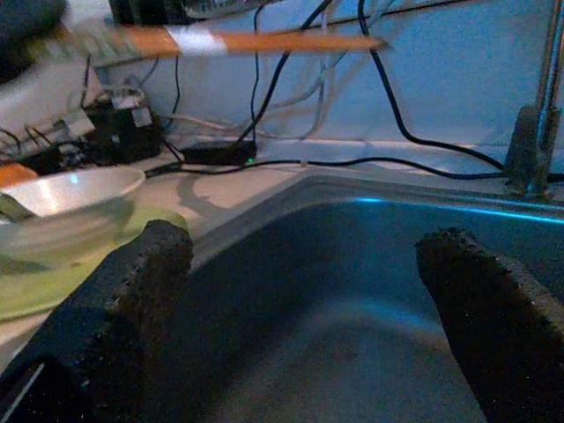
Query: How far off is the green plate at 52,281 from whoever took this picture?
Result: The green plate at 52,281 sits about 29.5 cm away.
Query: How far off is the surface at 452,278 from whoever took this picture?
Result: The surface at 452,278 sits about 8.7 cm away.
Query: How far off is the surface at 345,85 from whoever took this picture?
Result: The surface at 345,85 sits about 47.4 cm away.
